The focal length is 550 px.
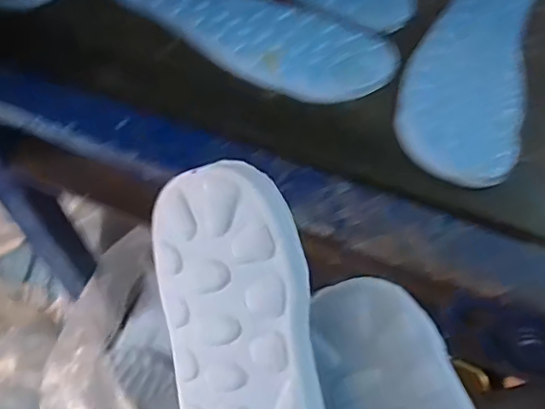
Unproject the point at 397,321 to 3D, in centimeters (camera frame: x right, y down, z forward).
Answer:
(4.6, 4.3, 20.1)

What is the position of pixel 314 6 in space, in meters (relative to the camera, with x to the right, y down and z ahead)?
(0.035, -0.164, 0.445)

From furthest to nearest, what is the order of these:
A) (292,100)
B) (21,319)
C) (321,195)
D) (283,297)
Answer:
(21,319) > (292,100) > (321,195) > (283,297)

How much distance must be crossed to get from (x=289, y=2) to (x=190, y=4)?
8.3 cm

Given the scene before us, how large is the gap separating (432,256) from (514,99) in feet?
0.487

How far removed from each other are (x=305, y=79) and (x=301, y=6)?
0.085 meters

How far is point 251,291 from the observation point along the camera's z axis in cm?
17.1

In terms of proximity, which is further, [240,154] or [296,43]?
[296,43]

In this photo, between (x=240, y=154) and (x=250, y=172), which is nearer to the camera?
(x=250, y=172)

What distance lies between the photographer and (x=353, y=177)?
14.12 inches

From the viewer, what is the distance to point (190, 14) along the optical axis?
17.53 inches

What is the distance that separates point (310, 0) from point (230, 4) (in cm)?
6.7

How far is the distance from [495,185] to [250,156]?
6.41 inches

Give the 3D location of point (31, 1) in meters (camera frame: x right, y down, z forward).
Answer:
(-0.205, -0.173, 0.462)

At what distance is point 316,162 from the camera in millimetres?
366

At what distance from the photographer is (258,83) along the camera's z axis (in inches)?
15.75

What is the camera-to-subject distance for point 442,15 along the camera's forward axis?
443 millimetres

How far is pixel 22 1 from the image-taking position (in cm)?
46.1

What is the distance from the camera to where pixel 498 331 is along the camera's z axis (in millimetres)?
353

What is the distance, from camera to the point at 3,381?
78.7cm

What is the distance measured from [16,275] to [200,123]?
64.2 cm

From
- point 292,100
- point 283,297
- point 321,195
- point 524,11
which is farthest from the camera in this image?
point 524,11

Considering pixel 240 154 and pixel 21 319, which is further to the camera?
pixel 21 319
